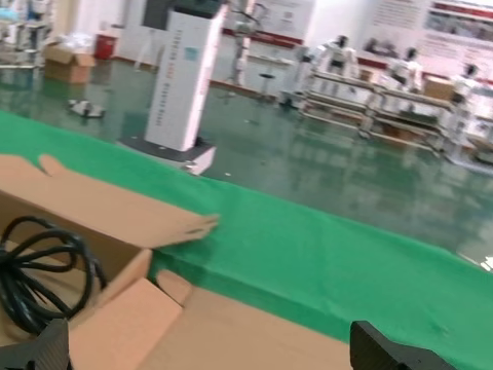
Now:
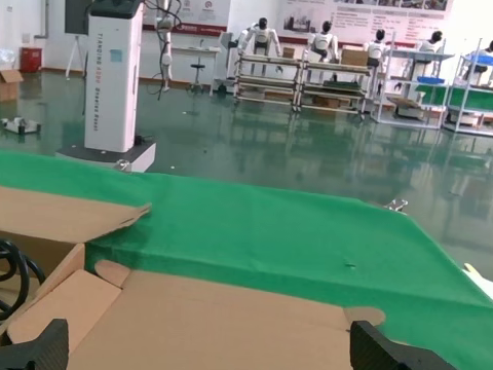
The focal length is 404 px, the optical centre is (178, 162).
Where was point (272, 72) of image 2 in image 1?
[344, 93]
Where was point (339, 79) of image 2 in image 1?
[416, 111]
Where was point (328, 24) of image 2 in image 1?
[413, 51]
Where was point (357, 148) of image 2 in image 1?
[424, 186]
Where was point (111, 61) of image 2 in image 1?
[185, 58]
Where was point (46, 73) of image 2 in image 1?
[117, 62]
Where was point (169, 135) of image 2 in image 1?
[229, 141]
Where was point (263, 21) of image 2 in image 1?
[343, 39]
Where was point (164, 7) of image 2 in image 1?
[247, 12]
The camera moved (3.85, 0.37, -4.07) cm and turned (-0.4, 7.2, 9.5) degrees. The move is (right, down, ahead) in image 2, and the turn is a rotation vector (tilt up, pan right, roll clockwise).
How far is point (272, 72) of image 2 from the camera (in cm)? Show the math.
Match in image 1: (344, 93)
Lens distortion: small
With the camera's turn undone = (344, 93) rotated by (0.4, -7.2, -9.5) degrees = (275, 72)
Shift in x = 275 - 272 = 3 px, too small to triangulate
Depth ≈ 637.9 cm
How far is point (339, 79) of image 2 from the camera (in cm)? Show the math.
Match in image 1: (416, 111)
Lens distortion: small
With the camera's turn undone = (416, 111) rotated by (0.4, -7.2, -9.5) degrees = (342, 79)
Shift in x = 342 - 339 = 3 px, too small to triangulate
Depth ≈ 617.4 cm
